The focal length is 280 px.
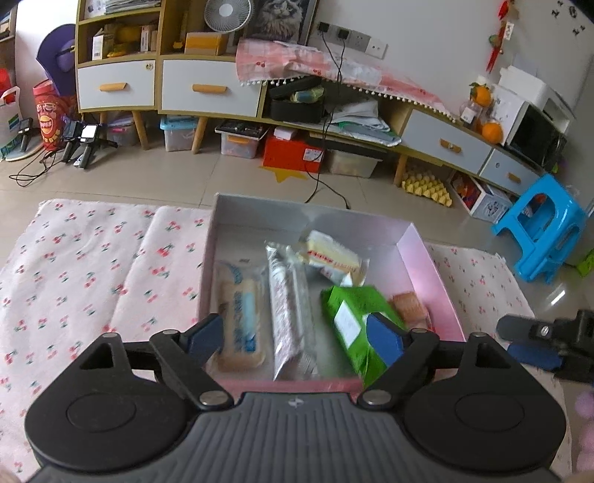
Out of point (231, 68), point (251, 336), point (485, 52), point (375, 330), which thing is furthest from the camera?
point (485, 52)

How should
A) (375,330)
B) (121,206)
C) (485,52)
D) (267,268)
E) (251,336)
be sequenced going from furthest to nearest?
(485,52) → (121,206) → (267,268) → (251,336) → (375,330)

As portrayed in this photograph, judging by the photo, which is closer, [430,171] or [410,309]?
[410,309]

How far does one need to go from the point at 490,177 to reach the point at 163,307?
1.397 meters

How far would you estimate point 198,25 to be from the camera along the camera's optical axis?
0.685 m

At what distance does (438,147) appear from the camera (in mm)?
954

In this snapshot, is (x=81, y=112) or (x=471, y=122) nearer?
(x=81, y=112)

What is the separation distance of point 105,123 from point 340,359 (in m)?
1.173

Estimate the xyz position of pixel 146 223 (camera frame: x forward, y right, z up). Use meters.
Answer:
(0.290, -0.173, 0.035)

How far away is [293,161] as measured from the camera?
101.0 cm

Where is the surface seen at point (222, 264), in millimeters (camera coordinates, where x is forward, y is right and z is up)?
(250, -67, -11)

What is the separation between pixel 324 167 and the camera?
3.583 ft

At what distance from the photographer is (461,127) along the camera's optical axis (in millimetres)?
879

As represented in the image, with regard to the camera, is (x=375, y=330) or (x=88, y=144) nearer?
(x=375, y=330)

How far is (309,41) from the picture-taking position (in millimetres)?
865

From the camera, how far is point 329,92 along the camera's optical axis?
2.968 feet

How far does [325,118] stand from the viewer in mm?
904

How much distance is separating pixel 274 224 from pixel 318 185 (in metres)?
0.737

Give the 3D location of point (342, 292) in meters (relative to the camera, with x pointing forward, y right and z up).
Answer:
(0.241, 0.042, -0.035)

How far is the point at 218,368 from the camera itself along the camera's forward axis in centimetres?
18.7

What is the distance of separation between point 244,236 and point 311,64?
0.767 metres

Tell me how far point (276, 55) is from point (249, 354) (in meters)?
0.905

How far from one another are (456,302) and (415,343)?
292mm
